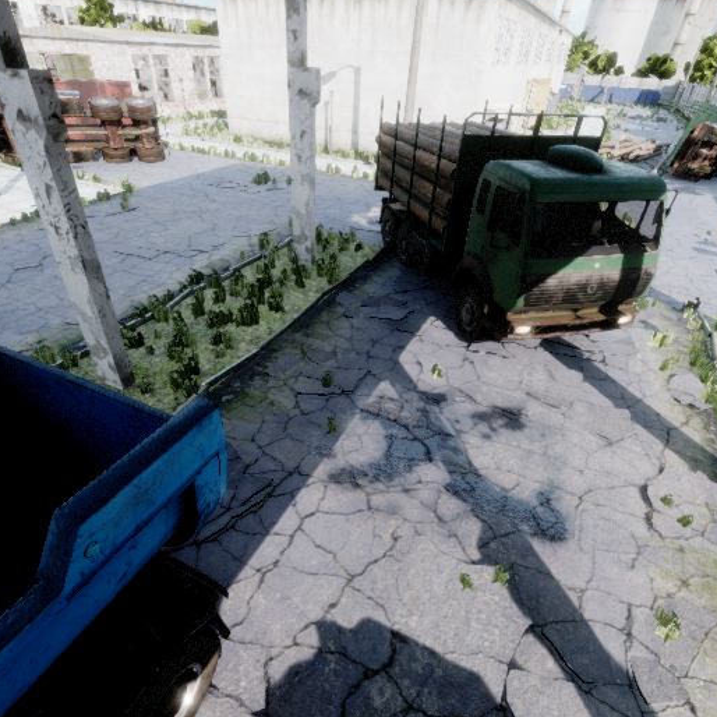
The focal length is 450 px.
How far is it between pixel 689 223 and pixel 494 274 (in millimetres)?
16201

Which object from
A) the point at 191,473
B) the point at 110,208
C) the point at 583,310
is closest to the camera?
the point at 191,473

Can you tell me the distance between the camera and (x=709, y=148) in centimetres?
2628

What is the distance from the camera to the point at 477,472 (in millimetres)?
7002

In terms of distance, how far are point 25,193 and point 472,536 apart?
21493mm

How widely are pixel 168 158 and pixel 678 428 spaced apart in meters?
26.7

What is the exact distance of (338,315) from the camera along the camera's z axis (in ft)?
36.3

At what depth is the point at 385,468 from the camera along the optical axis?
6.96 meters

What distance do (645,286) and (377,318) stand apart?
5566mm

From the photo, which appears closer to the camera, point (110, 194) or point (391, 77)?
point (110, 194)

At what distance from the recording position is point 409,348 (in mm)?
10005

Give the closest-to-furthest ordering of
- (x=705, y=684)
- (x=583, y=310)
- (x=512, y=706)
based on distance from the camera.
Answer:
(x=512, y=706) < (x=705, y=684) < (x=583, y=310)

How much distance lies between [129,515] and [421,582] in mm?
4037

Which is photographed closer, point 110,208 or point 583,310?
point 583,310

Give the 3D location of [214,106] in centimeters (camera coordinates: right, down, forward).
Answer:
(-1330, -2296, 4230)

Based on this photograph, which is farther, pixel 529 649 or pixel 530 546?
pixel 530 546

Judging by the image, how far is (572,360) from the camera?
9873mm

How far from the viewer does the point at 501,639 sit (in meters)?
4.82

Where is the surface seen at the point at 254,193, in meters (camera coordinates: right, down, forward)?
(-4.58, -7.19, 20.04)

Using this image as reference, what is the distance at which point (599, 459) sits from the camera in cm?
740

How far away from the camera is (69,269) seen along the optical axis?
279 inches

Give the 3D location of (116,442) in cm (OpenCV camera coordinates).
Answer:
(-209, 74, 378)

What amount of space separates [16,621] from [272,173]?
24.1 meters
